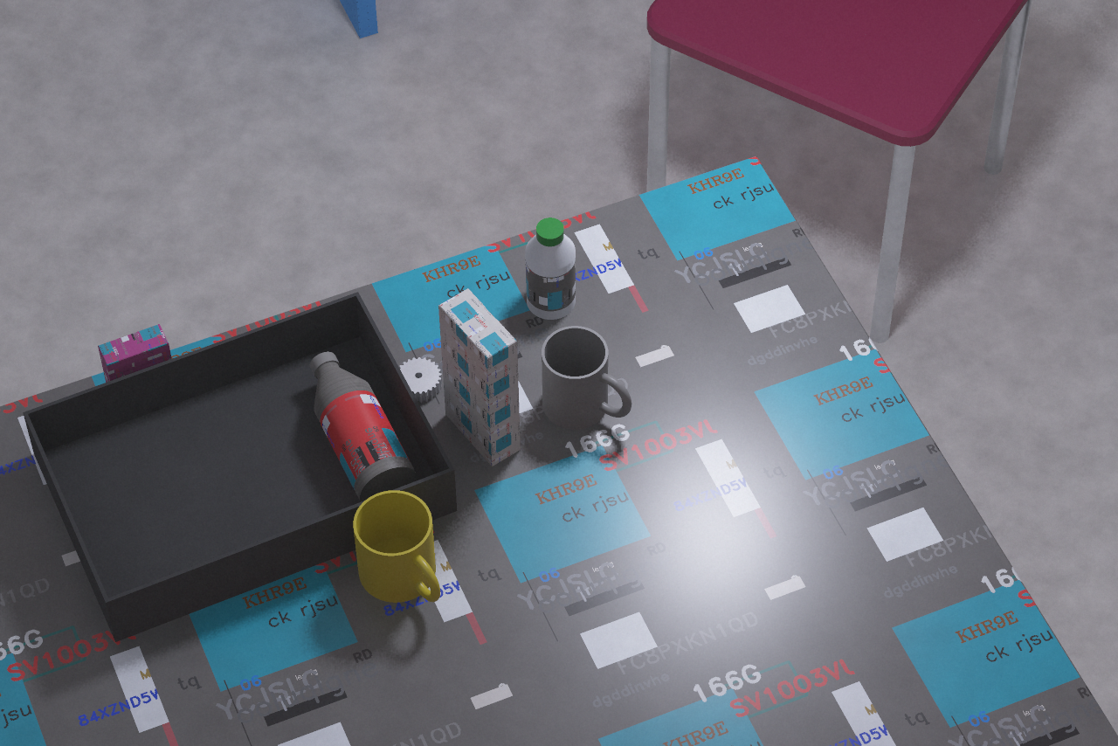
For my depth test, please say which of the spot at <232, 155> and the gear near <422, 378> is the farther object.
The spot at <232, 155> is the more distant one.
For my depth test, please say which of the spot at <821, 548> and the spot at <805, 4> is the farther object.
The spot at <805, 4> is the more distant one.
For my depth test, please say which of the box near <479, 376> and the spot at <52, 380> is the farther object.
The spot at <52, 380> is the more distant one.
